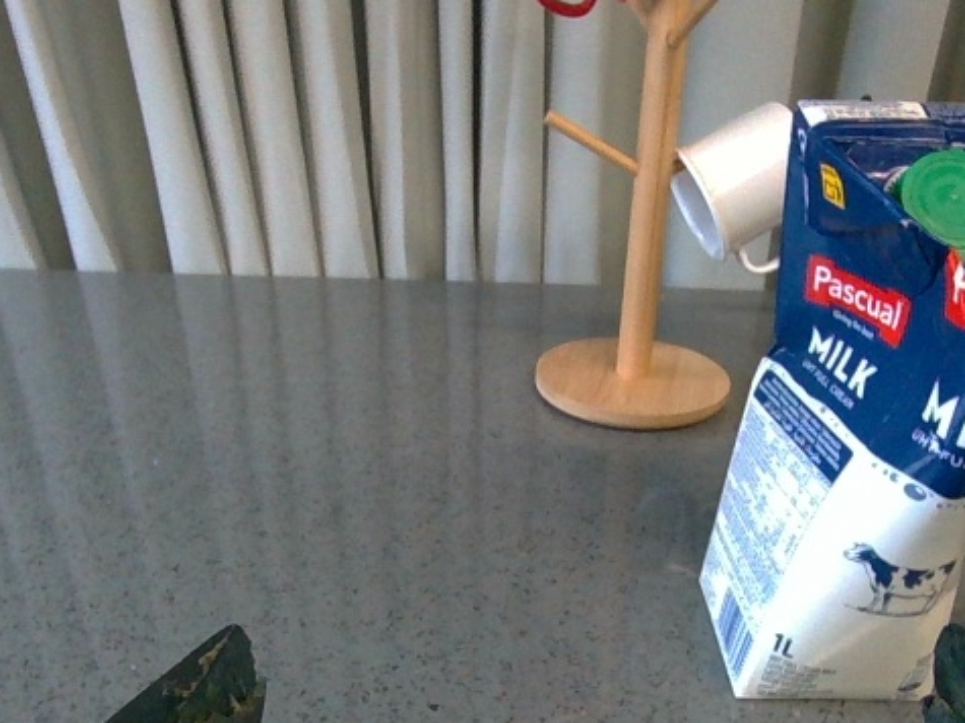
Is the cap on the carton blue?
No, the cap is green.
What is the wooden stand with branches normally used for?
It is normally used for hanging mugs.
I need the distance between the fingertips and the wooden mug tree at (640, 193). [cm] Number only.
42
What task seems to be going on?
The gripper seems to be reaching for or handling the milk carton on the counter.
